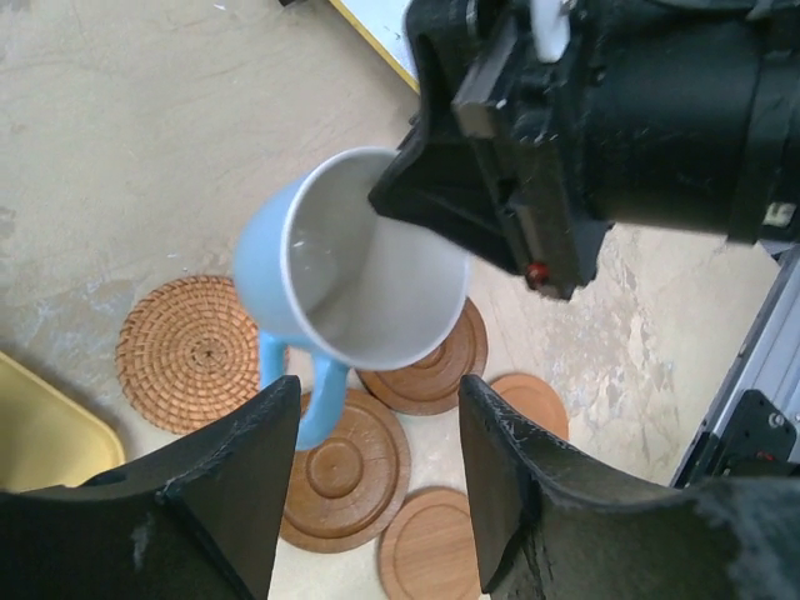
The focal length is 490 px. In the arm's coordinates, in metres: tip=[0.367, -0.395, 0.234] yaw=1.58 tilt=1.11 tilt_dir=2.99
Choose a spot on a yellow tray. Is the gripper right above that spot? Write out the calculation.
Yellow tray: at (54, 443)
Where the gripper would land: (355, 393)
Gap right in the picture ≈ -0.144 m
Gap up in the picture ≈ -0.021 m
Picture right, in the arm's axes = (cos(yaw), sin(yaw)) = (cos(1.58), sin(1.58)) = (-0.009, 1.000)
Picture up, in the arm's axes = (-sin(yaw), cos(yaw)) = (-1.000, -0.009)
Move = gap right · picture right + gap up · picture up = -0.144 · (-0.009, 1.000) + (-0.021) · (-1.000, -0.009) = (0.022, -0.144) m
Target = tip + move = (0.367, -0.395) + (0.022, -0.144) = (0.389, -0.539) m
Length of the move = √(0.022² + (-0.144)²) = 0.146 m
Lined up (within 0.02 m)? 0.146 ≥ 0.02, so no
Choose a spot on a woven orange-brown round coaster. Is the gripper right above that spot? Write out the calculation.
Woven orange-brown round coaster: at (188, 346)
Where the gripper would land: (355, 393)
Gap right in the picture ≈ -0.076 m
Gap up in the picture ≈ 0.041 m
Picture right, in the arm's axes = (cos(yaw), sin(yaw)) = (cos(1.58), sin(1.58)) = (-0.009, 1.000)
Picture up, in the arm's axes = (-sin(yaw), cos(yaw)) = (-1.000, -0.009)
Move = gap right · picture right + gap up · picture up = -0.076 · (-0.009, 1.000) + 0.041 · (-1.000, -0.009) = (-0.040, -0.076) m
Target = tip + move = (0.367, -0.395) + (-0.040, -0.076) = (0.327, -0.471) m
Length of the move = √((-0.040)² + (-0.076)²) = 0.086 m
Lined up (within 0.02 m)? 0.086 ≥ 0.02, so no
